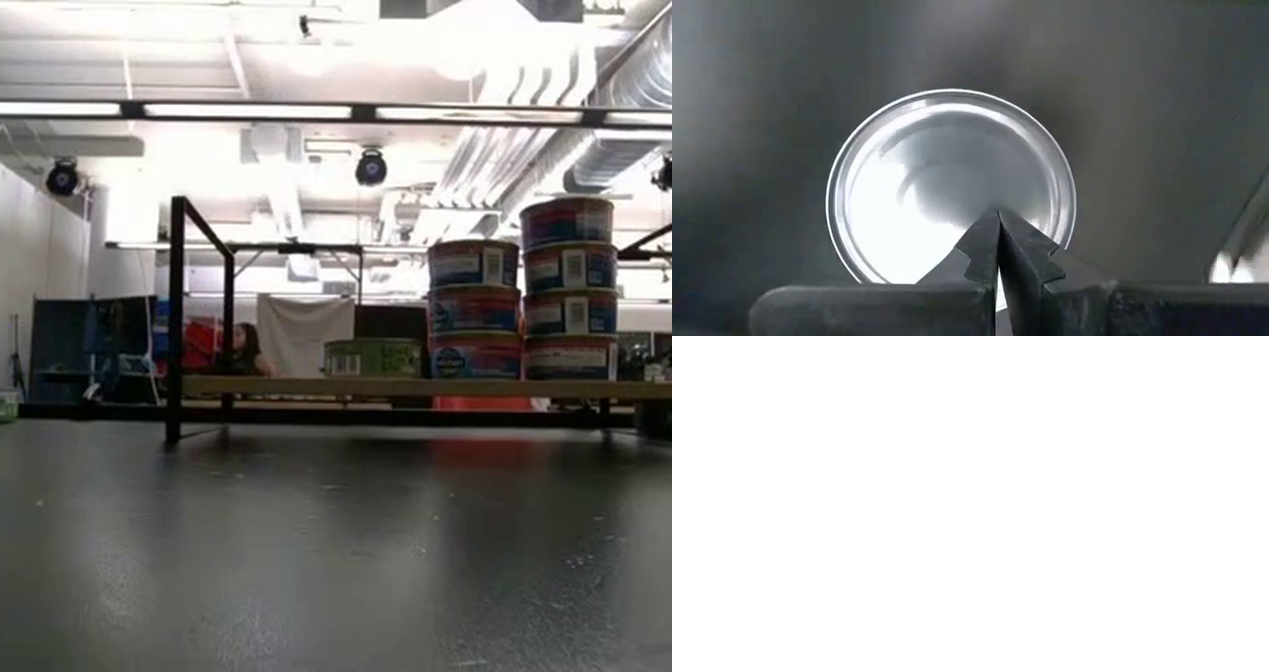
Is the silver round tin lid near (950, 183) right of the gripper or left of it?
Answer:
My answer: left.
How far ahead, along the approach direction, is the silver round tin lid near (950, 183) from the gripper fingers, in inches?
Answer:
1.1 in forward.
